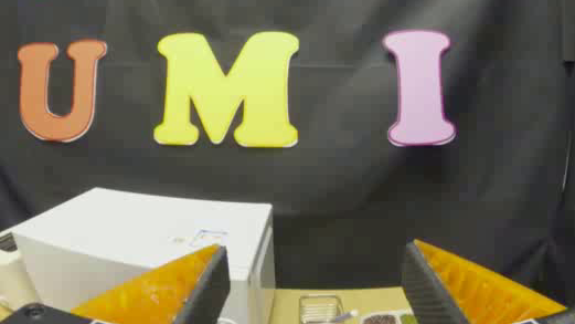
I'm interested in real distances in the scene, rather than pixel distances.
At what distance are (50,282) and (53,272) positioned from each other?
29 mm

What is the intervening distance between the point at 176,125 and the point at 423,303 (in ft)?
2.654

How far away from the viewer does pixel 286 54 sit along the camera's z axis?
80.5 centimetres

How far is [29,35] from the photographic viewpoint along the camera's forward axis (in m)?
0.756

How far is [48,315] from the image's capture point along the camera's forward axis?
7.6 cm

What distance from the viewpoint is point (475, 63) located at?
74.1 centimetres

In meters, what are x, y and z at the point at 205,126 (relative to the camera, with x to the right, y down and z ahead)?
(-0.200, -0.094, 0.846)

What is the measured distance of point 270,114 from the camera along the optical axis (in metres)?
0.833

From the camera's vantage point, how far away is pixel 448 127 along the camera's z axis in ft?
2.564

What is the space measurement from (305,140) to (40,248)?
2.035ft

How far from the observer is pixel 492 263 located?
82.9 cm

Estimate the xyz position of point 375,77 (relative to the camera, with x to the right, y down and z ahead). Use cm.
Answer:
(20.6, -21.8, 78.3)

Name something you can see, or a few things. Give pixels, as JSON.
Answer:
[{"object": "small wire holder", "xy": [320, 323]}]

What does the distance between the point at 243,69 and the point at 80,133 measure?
470mm

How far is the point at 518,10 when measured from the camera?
68.7 cm
